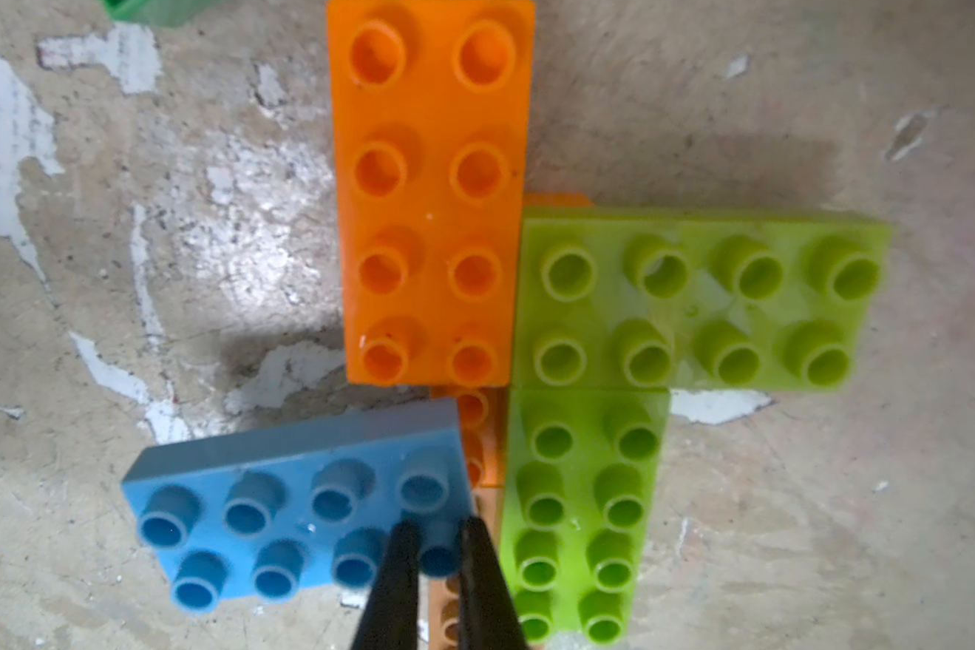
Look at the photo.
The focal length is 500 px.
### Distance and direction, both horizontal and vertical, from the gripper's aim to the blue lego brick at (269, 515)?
1.2 inches to the left and 0.4 inches up should do it.

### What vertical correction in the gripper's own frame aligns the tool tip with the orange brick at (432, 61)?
The gripper's vertical error to the orange brick at (432, 61), expressed in its own frame, is 3.1 inches up.

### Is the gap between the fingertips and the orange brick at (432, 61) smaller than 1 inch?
No.

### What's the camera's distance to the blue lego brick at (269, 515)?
About 3.5 inches.

